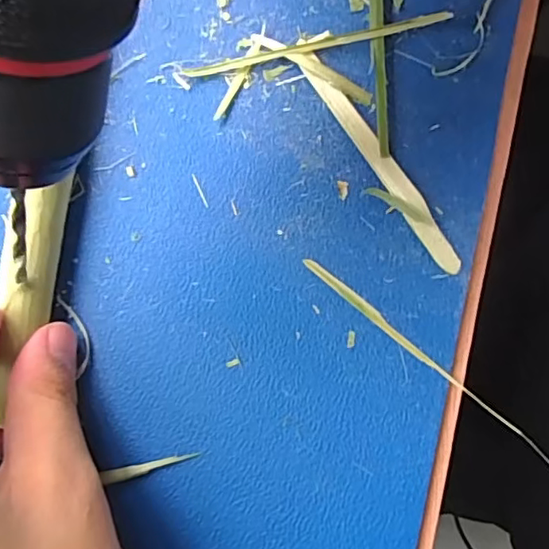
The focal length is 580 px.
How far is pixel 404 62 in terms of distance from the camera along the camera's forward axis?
8.74 inches

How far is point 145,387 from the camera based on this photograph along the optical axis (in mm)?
201

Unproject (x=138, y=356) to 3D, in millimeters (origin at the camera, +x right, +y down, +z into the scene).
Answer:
(-47, 28, 203)

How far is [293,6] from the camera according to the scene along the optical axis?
22.9cm

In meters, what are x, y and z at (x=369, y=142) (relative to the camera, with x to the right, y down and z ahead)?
(0.035, -0.048, 0.214)

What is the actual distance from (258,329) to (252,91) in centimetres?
9.0

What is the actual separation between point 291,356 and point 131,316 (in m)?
0.058

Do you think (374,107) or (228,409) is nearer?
(228,409)

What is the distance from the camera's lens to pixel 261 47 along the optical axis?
0.735 ft

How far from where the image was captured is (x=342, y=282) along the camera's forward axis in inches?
8.06

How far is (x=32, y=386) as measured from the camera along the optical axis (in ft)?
0.572

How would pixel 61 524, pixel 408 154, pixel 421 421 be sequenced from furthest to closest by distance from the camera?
pixel 408 154 > pixel 421 421 > pixel 61 524

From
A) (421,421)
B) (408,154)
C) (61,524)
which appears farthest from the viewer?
(408,154)

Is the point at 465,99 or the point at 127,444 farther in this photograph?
the point at 465,99

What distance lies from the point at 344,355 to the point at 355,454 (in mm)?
33

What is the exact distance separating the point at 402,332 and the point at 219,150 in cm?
9.4

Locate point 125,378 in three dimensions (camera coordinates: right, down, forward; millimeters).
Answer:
(-52, 36, 202)

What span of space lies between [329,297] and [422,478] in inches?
2.66

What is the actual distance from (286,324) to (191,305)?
3.4 centimetres

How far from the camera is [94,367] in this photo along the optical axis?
202 mm

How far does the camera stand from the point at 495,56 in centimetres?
22.1

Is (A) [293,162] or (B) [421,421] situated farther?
(A) [293,162]

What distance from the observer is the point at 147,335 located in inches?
8.05
